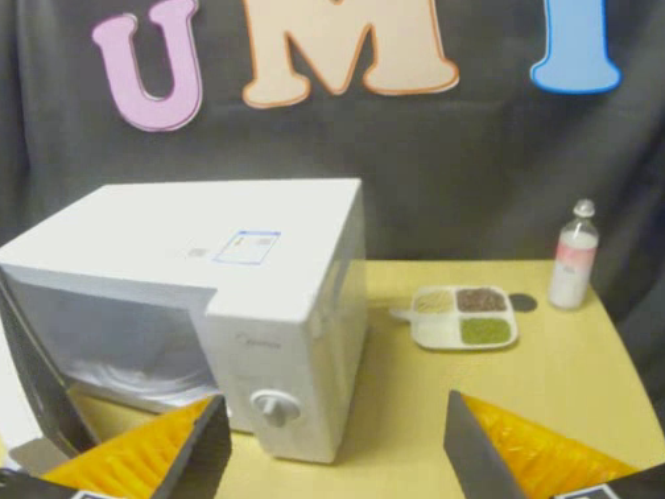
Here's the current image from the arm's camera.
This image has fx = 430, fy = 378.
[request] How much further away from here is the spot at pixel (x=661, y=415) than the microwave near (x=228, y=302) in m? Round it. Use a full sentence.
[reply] Relative to the camera, the spot at pixel (x=661, y=415) is deeper than the microwave near (x=228, y=302) by 0.37 m.
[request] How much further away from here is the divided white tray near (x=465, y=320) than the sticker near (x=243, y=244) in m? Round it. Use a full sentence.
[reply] Relative to the camera, the divided white tray near (x=465, y=320) is deeper than the sticker near (x=243, y=244) by 0.21 m.
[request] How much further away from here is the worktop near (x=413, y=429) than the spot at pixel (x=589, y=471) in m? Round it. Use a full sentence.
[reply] Relative to the camera, the worktop near (x=413, y=429) is deeper than the spot at pixel (x=589, y=471) by 0.36 m.
